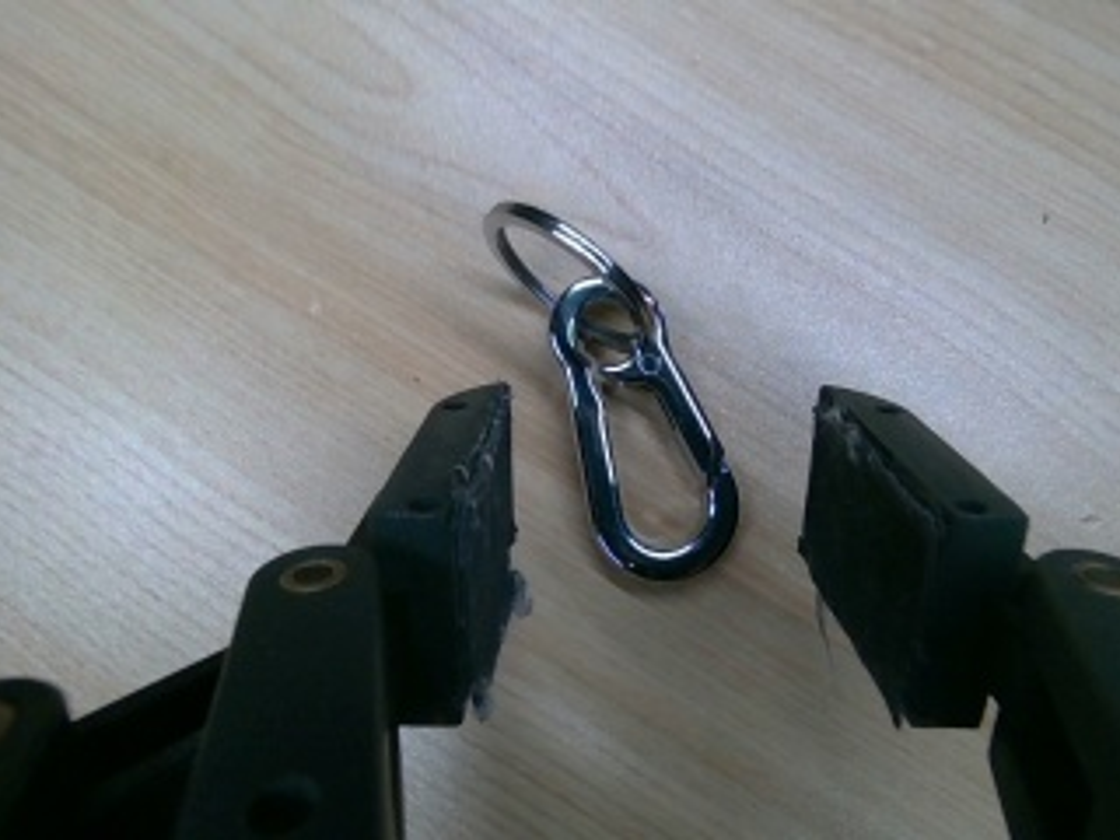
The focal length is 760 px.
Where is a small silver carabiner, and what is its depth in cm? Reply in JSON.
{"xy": [649, 372], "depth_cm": 12.2}
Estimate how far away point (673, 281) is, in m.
0.127
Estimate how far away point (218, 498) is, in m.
0.120
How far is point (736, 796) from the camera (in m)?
0.116
